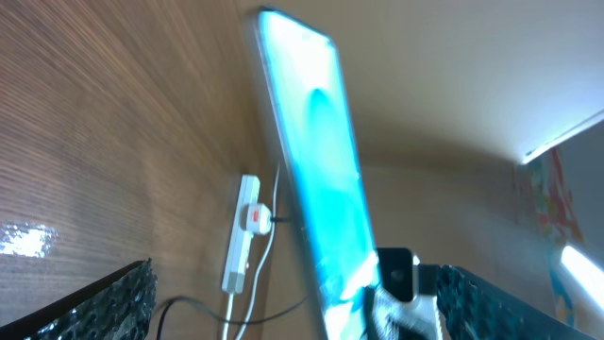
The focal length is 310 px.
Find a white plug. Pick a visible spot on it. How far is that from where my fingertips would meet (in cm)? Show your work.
Where the fingertips would meet: at (299, 279), depth: about 9.5 cm
White plug: at (259, 225), depth: about 51.7 cm
Forward = object depth - fingertip depth = 51.7 - 9.5 = 42.2 cm
Right of the fingertips: about -7.3 cm
Down from the fingertips: about 5.8 cm
Straight-line distance = sqrt(forward^2 + right^2 + down^2) = sqrt(42.2^2 + (-7.3)^2 + 5.8^2) = 43.2 cm
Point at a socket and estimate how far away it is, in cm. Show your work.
Pixel: (236, 265)
Edges: (231, 293), (252, 175)
Size in pixels = sqrt((252 - 231)^2 + (293 - 175)^2) = 120 px
Actual size: about 20.4 cm
Depth = focal length * actual size / size in pixels = 310 * 20.4 / 120 = 52.7 cm
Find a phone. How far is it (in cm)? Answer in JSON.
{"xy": [298, 51], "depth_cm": 10.9}
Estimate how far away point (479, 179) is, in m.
0.966
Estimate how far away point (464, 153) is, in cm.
91.3
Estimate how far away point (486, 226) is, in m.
0.921
